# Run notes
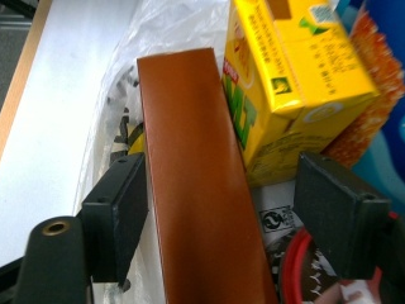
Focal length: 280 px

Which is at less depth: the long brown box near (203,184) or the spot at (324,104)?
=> That would be the spot at (324,104).
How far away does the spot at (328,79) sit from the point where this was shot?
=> I'd estimate 0.10 metres.
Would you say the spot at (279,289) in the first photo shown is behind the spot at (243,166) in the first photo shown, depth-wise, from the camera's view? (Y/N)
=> N
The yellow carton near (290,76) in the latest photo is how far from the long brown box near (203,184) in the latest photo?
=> Looks like 0.07 metres.
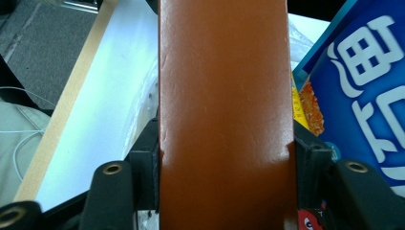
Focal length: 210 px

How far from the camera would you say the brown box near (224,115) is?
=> I'd say 0.08 metres.
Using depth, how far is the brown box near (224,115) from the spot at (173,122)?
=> Estimated: 0.02 metres.
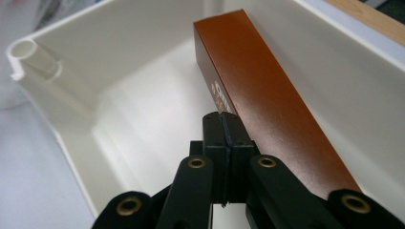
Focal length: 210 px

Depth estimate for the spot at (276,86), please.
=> Somewhere near 0.15 metres.
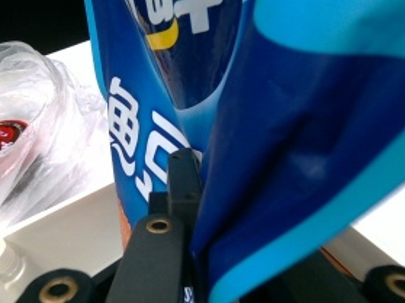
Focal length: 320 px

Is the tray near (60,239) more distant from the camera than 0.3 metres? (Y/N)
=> N
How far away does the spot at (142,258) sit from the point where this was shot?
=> 0.06 metres or so.
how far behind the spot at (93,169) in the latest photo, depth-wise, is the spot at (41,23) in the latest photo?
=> Depth difference is 0.29 metres.
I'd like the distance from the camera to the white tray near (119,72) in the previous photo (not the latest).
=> About 0.21 metres from the camera.
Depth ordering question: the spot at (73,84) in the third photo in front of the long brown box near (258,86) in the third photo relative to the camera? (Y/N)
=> N
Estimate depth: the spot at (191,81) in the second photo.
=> 0.08 metres or so.
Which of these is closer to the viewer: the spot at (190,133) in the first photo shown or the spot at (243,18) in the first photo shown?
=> The spot at (243,18) in the first photo shown is closer to the camera.
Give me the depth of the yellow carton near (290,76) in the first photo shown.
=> 0.10 metres.
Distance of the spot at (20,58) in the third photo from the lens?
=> Depth: 0.14 metres.
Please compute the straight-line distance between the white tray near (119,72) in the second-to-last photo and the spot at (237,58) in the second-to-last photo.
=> About 0.12 metres apart.
